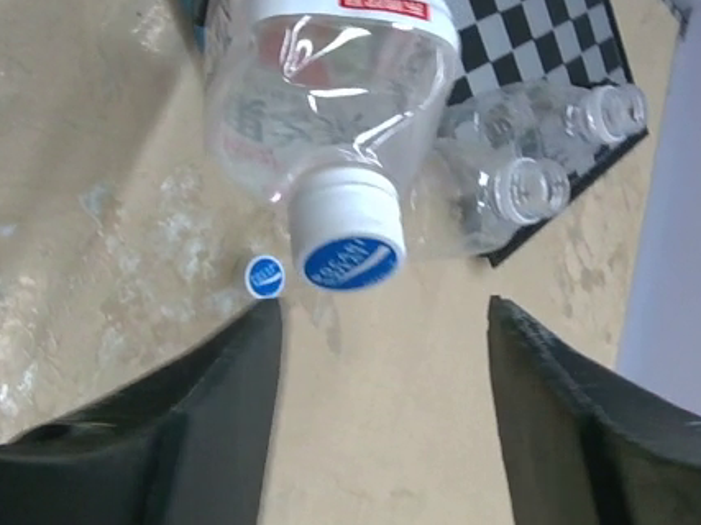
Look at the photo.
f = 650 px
(1) which is nearer, the white-and-blue cap at pixel (348,238) or the spot at (393,473)
Solution: The white-and-blue cap at pixel (348,238), I think.
(2) What is the Euclidean distance between the spot at (92,396) and the spot at (324,15) in millimeters?
Solution: It's about 278 mm.
(3) How much distance separates the camera from the small blue cap at pixel (266,274) in millimeters?
Solution: The camera is 420 mm from the small blue cap at pixel (266,274).
